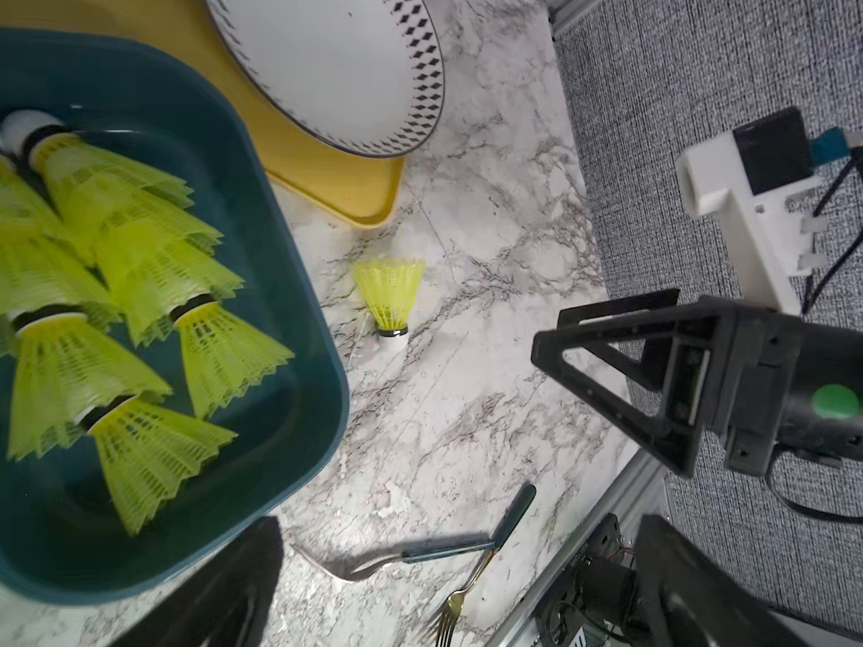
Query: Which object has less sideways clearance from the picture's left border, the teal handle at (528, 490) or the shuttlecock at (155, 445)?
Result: The shuttlecock
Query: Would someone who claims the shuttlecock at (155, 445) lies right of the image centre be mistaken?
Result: Yes
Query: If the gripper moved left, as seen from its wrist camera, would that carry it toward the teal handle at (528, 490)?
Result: No
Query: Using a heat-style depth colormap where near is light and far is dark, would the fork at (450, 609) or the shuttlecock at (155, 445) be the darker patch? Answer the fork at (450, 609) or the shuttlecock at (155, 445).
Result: The fork
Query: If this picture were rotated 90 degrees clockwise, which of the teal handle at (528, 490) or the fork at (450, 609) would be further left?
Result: The fork
